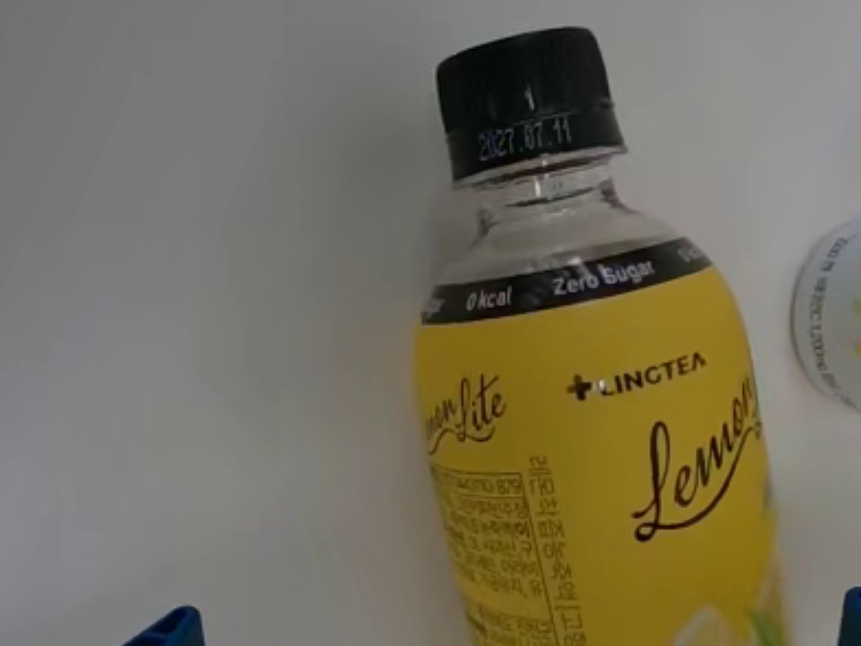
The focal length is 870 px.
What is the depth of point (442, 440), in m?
0.149
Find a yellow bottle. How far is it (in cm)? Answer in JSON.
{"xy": [613, 616], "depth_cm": 14.1}
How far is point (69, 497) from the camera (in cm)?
16.2
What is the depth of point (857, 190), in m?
0.231
